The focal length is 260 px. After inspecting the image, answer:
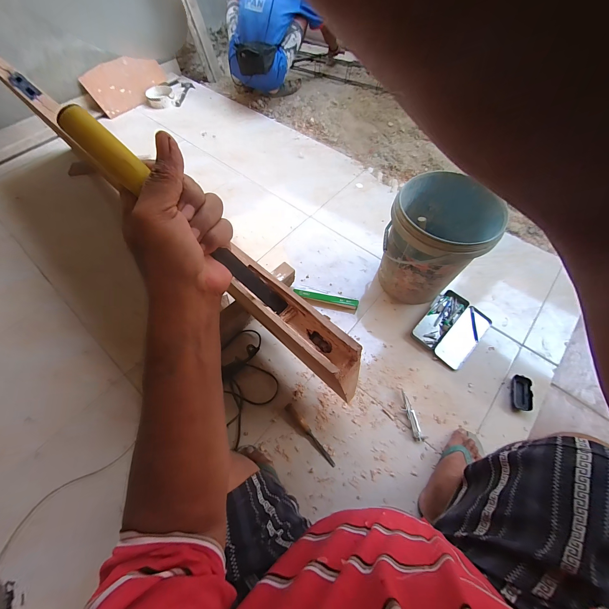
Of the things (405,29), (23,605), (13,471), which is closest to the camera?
(405,29)

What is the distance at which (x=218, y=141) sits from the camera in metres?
1.555

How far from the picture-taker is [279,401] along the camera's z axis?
0.860 m

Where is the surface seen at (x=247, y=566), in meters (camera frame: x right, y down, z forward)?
(-0.075, 0.343, 0.344)

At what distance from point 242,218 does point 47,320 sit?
3.450 ft

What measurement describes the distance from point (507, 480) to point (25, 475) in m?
1.214

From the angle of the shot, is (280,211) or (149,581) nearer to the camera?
(149,581)

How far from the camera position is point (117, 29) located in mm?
1591

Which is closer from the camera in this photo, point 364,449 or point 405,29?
point 405,29

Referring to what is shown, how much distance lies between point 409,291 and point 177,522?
910 millimetres

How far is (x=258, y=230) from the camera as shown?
121.0cm

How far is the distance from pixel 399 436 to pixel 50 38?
2.579m

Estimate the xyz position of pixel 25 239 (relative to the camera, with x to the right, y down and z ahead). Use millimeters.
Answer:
(-1307, -302, 1227)

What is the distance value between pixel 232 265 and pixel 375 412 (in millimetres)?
764

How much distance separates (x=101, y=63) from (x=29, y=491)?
2.260 m

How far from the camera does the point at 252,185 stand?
4.453 ft

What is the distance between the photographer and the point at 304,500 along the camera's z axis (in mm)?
737

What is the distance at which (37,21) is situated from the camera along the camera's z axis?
136.6cm

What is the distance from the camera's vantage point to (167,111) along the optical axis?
1.717 metres

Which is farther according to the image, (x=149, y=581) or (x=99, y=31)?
(x=99, y=31)

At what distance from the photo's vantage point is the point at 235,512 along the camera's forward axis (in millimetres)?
356

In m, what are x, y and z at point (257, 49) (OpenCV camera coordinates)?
(-0.262, -1.437, 1.473)

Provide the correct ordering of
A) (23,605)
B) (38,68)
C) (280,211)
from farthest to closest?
(38,68)
(280,211)
(23,605)
